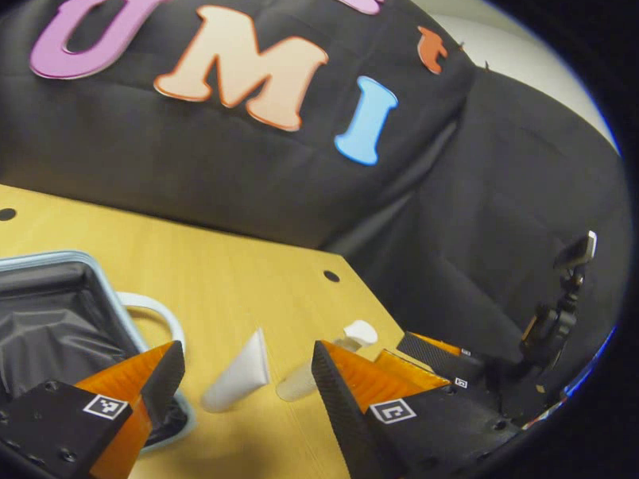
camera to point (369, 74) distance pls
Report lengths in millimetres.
Looks like 542 millimetres.
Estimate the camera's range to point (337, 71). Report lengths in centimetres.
It's roughly 50.1 centimetres from the lens.
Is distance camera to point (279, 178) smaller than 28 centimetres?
No.
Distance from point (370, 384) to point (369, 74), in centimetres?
~73.5 centimetres
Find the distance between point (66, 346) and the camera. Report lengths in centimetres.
About 16.0 centimetres from the camera.
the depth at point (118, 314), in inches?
8.2 inches.
